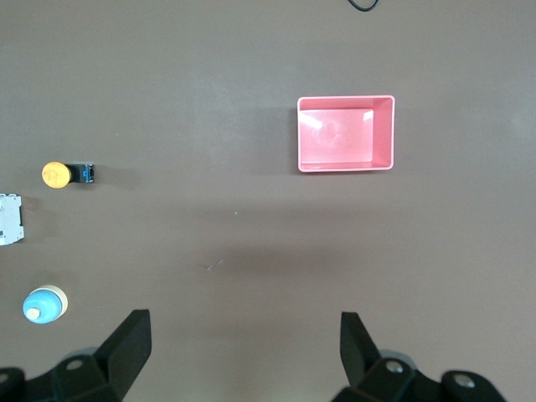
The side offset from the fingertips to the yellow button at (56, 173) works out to 29.8 centimeters left.
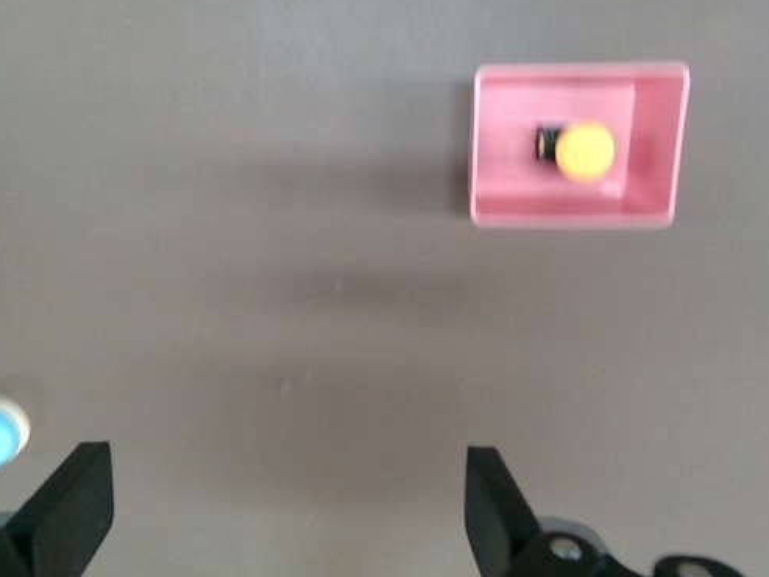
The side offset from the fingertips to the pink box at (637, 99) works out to 25.2 centimeters right.
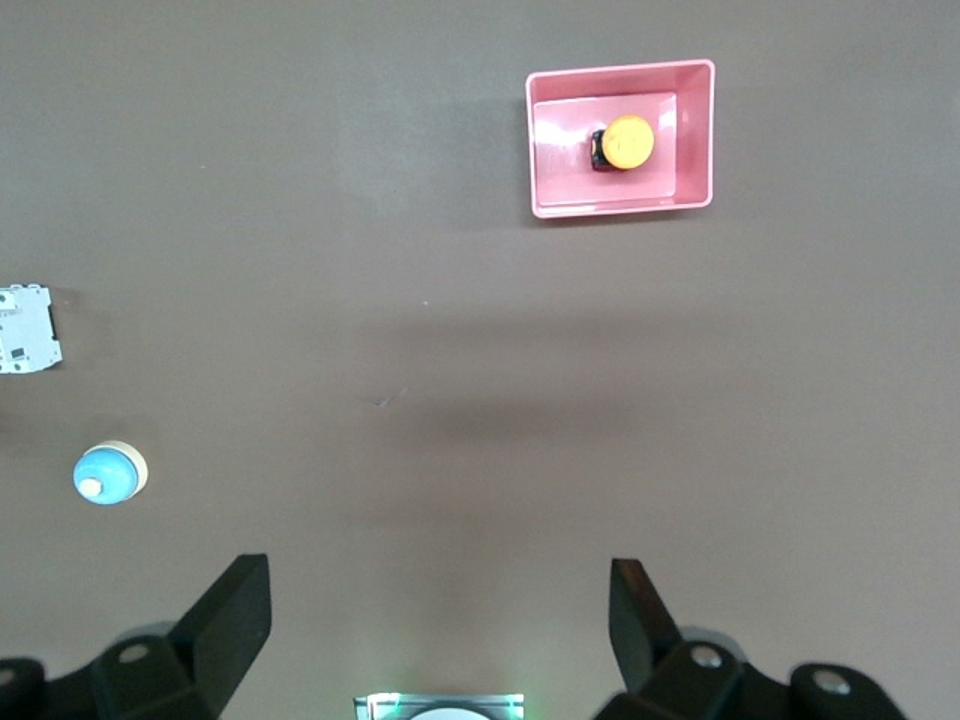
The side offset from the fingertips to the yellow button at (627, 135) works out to 12.3 centimeters right.
